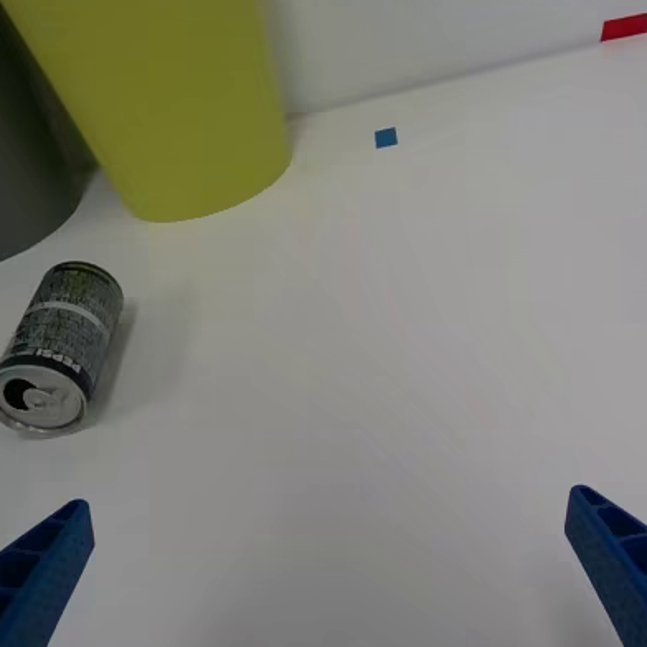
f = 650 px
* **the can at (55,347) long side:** 4.4 inches.
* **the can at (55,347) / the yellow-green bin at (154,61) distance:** 8.6 inches.
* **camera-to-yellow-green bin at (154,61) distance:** 17.5 inches.
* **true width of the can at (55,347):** 2.1 inches.
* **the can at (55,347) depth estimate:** 13.6 inches.
